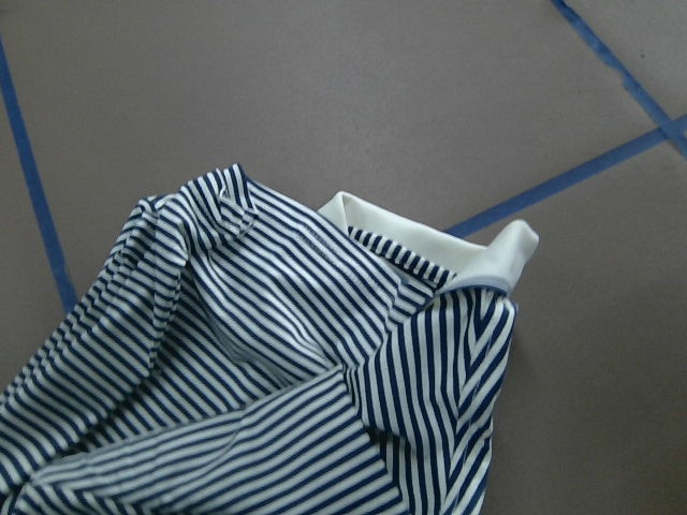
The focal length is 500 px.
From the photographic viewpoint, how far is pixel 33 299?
313 mm

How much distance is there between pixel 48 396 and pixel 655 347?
0.334m

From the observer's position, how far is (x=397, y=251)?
29.4 centimetres

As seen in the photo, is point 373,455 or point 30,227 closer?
point 373,455

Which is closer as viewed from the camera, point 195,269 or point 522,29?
point 195,269

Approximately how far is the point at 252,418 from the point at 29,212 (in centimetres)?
21.5

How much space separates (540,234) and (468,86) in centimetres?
11.8

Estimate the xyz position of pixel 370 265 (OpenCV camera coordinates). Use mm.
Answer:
(15, 6, 284)

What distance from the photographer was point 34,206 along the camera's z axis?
0.336 metres

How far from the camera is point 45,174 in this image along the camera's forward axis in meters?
0.345

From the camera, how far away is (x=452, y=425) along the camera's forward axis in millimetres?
242

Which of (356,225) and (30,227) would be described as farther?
(30,227)

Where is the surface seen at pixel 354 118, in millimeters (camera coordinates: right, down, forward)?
(7, -95, 343)

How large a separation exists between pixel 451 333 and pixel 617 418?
10.8 cm

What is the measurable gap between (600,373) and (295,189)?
0.212 m

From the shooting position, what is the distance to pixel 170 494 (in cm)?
24.8

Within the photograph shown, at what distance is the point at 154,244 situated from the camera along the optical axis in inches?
11.28

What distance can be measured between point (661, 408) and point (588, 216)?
0.115m

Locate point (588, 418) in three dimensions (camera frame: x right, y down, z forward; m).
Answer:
(0.131, 0.087, 0.265)

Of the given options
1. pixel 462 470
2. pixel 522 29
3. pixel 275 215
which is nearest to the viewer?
pixel 462 470

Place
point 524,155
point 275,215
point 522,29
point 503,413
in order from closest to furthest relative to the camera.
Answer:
point 503,413
point 275,215
point 524,155
point 522,29

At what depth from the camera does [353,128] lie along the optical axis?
0.340m

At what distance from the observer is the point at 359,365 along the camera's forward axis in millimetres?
262
